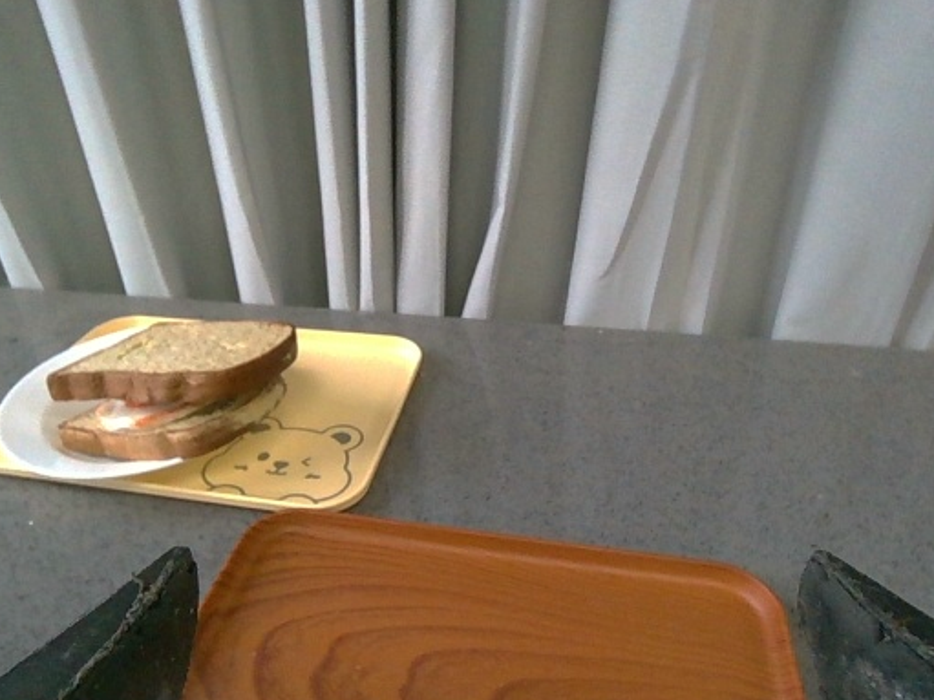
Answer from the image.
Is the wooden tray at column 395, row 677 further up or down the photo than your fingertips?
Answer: down
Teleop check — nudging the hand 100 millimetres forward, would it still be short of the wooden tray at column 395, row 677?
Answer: yes
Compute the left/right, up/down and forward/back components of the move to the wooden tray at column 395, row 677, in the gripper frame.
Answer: left 0.030 metres, then down 0.229 metres, then forward 0.171 metres
